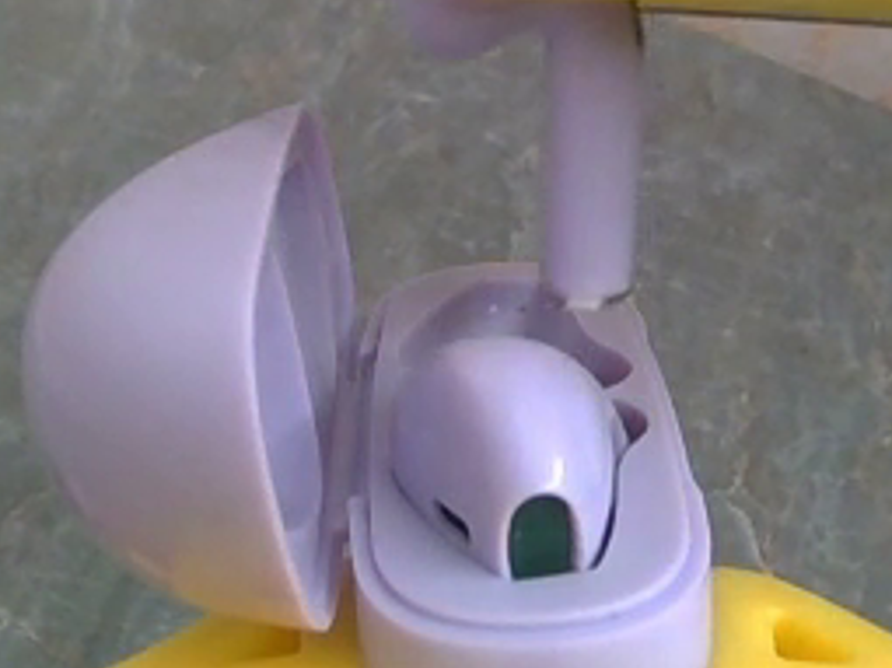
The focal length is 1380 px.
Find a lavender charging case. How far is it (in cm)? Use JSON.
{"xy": [215, 389], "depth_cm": 6.9}
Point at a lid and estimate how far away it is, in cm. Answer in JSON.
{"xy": [194, 309], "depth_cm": 7.1}
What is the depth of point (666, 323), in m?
0.530
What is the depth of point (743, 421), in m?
0.500
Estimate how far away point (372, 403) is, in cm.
8.2
